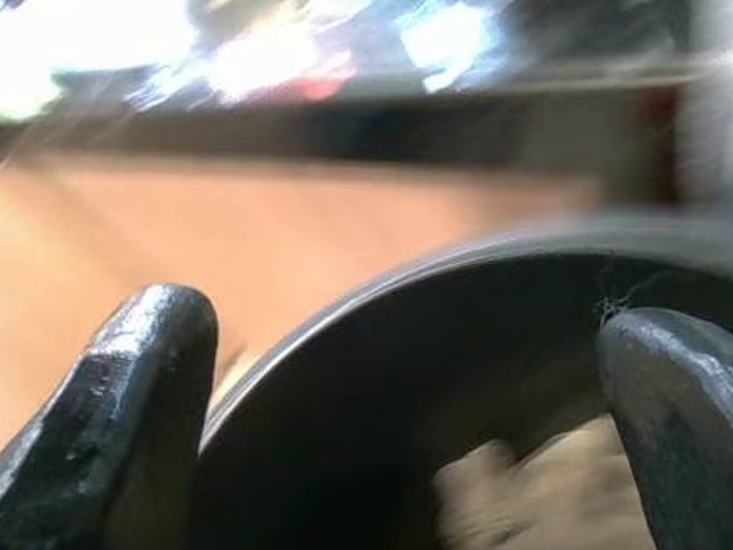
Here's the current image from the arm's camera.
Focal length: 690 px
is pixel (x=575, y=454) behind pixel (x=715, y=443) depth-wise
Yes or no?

yes

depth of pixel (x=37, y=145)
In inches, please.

approx. 34.5 inches

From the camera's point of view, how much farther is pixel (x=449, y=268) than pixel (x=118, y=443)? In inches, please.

approx. 7.5 inches

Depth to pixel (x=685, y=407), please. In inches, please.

approx. 3.1 inches

